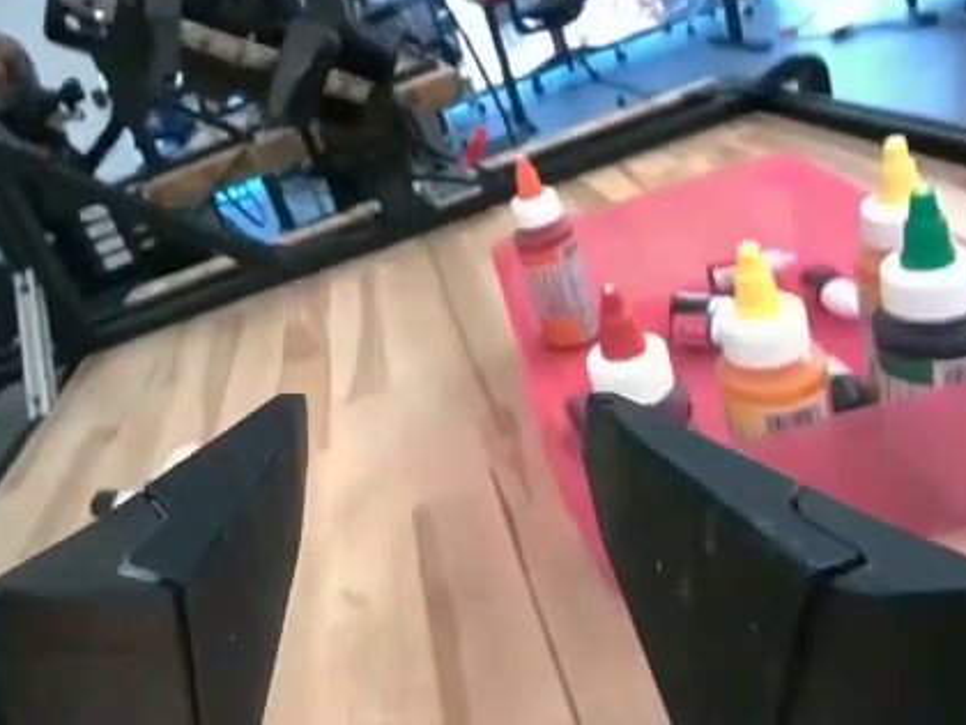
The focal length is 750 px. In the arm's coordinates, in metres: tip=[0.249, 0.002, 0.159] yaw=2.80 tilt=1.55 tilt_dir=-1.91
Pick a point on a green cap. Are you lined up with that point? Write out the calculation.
Green cap: pixel (928, 254)
Where the gripper would land if lowered straight down: below the image
Gap right in the image ≈ 0.143 m
Gap up in the image ≈ 0.128 m
Image right, in the arm's axes = (cos(yaw), sin(yaw)) = (cos(2.80), sin(2.80)) = (-0.942, 0.335)
Image up, in the arm's axes = (-sin(yaw), cos(yaw)) = (-0.335, -0.942)
Move = gap right × image right + gap up × image up = 0.143 × (-0.942, 0.335) + 0.128 × (-0.335, -0.942) = (-0.178, -0.073) m
Goal = tip + move = (0.249, 0.002) + (-0.178, -0.073) = (0.071, -0.071) m
Distance to move = √((-0.178)² + (-0.073)²) = 0.192 m
Lined up (within 0.02 m)? 0.192 ≥ 0.02, so no
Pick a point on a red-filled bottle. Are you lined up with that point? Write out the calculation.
Red-filled bottle: pixel (548, 254)
Where the gripper would land if lowered straight down: below the image
Gap right in the image ≈ 0.048 m
Gap up in the image ≈ 0.319 m
Image right, in the arm's axes = (cos(yaw), sin(yaw)) = (cos(2.80), sin(2.80)) = (-0.942, 0.335)
Image up, in the arm's axes = (-sin(yaw), cos(yaw)) = (-0.335, -0.942)
Move = gap right × image right + gap up × image up = 0.048 × (-0.942, 0.335) + 0.319 × (-0.335, -0.942) = (-0.152, -0.284) m
Goal = tip + move = (0.249, 0.002) + (-0.152, -0.284) = (0.097, -0.282) m
Distance to move = √((-0.152)² + (-0.284)²) = 0.322 m
Lined up (within 0.02 m)? 0.322 ≥ 0.02, so no
